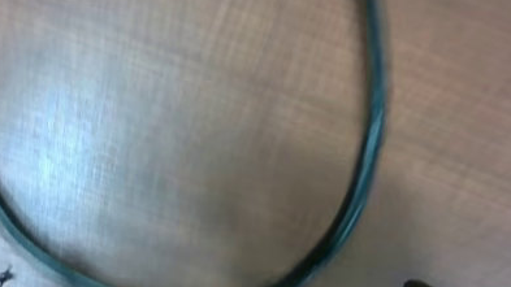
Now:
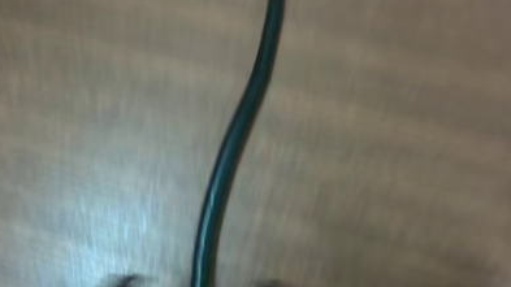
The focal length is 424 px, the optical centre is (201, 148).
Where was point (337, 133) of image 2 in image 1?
out of view
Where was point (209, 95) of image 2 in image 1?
out of view
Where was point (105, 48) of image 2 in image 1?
out of view
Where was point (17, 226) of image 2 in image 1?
out of view
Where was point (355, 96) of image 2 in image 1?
out of view
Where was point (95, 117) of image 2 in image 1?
out of view
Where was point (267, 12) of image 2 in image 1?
out of view
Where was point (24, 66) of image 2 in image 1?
out of view
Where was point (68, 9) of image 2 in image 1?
out of view
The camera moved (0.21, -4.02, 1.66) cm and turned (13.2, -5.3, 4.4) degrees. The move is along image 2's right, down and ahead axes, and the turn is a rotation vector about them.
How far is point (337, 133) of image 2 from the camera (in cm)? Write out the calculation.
Same point in image 1: out of view, so can't triangulate
Depth ~ 14.7 cm
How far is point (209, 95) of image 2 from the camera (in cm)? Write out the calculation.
Same point in image 1: out of view, so can't triangulate
Depth ~ 15.4 cm
